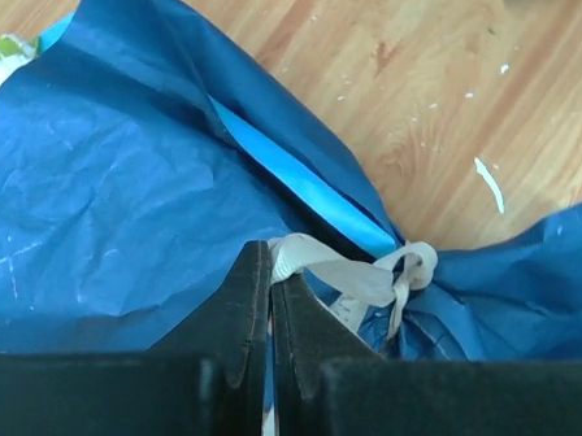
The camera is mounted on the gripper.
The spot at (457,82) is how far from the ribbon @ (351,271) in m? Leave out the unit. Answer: 0.194
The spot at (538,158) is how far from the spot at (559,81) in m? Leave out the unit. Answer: 0.050
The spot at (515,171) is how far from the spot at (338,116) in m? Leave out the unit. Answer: 0.104
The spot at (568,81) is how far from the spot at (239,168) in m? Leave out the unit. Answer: 0.205
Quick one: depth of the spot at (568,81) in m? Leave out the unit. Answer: 0.320
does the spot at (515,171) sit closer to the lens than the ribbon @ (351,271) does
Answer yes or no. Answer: No.
